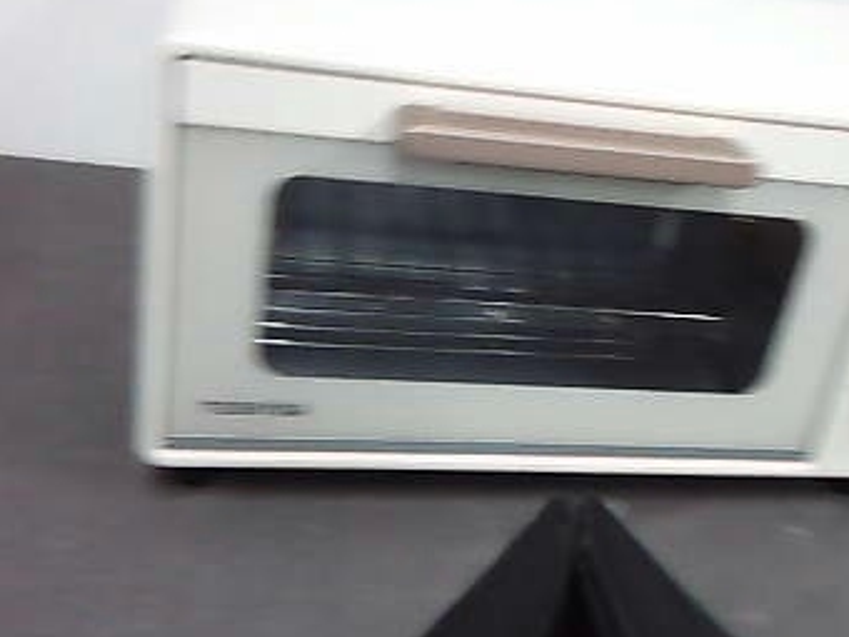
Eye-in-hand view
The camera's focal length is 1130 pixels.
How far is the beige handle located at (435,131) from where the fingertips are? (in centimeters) 27.2 cm.
